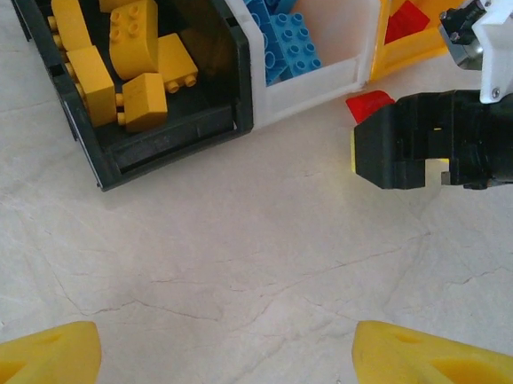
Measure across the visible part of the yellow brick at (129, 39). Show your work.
Physical span ≈ 3.5 cm
Opposite edges: (110, 39), (157, 39)
Span in pixels = 157 - 110 = 47 px
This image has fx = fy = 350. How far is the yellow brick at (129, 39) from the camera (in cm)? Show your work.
Distance from the camera = focal length * physical span / span in pixels = 350 * 3.5 / 47 = 26.1 cm
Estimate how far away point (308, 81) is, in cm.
27.2
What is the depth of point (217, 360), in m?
0.244
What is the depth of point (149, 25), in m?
0.264
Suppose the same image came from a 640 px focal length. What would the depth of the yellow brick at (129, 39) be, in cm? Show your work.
Distance from the camera = focal length * physical span / span in pixels = 640 * 3.5 / 47 = 47.7 cm
